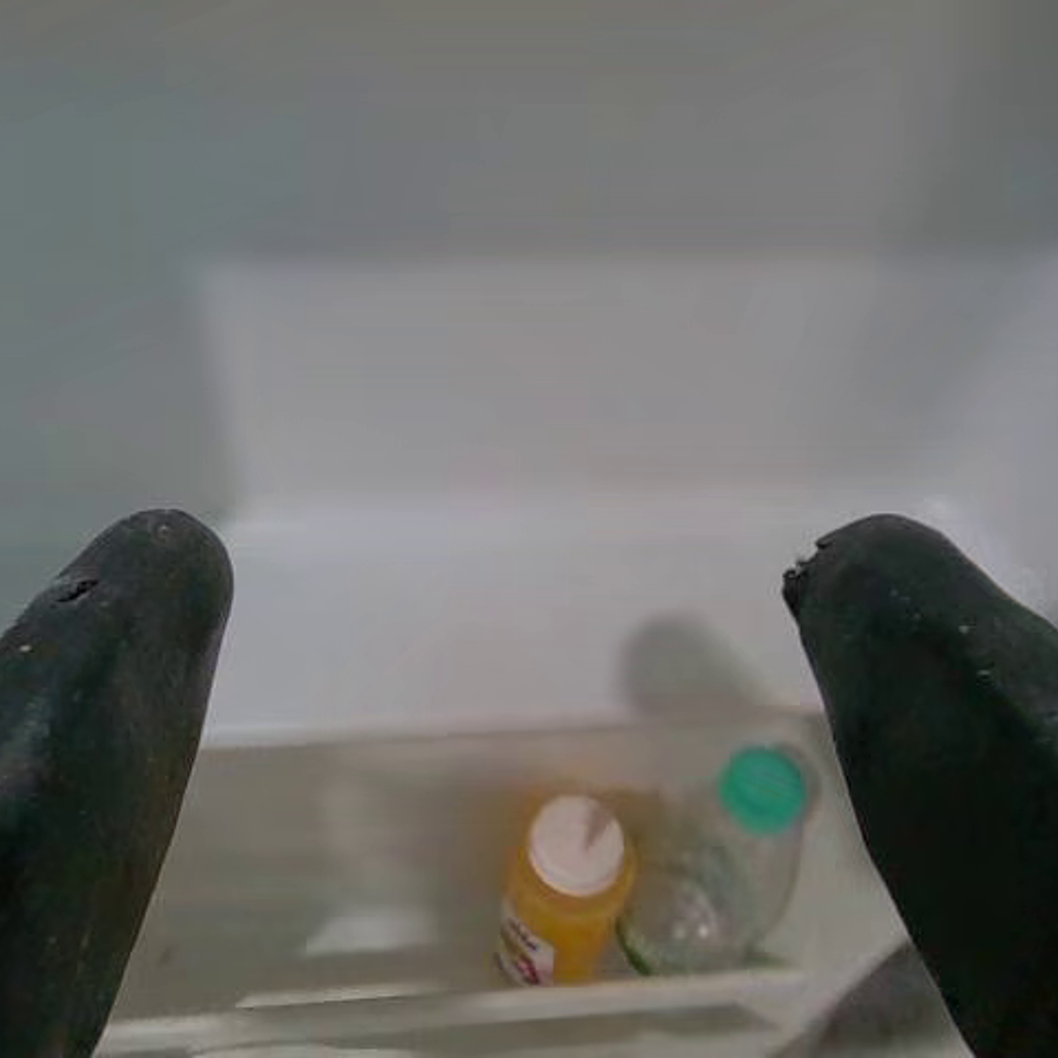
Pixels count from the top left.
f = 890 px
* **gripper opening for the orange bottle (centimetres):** 4.6
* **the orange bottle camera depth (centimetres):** 35.1
